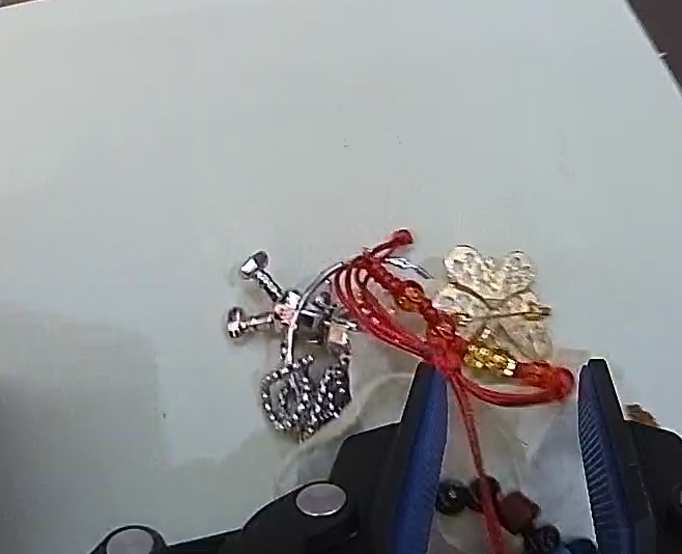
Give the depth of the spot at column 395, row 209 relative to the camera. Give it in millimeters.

181 mm.

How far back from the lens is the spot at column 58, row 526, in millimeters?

134 mm.

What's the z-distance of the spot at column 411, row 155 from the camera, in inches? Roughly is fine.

7 in.

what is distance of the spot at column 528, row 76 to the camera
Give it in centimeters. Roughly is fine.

21 cm.

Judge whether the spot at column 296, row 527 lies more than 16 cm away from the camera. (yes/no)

No.

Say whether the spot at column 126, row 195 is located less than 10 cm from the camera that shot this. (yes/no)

No.

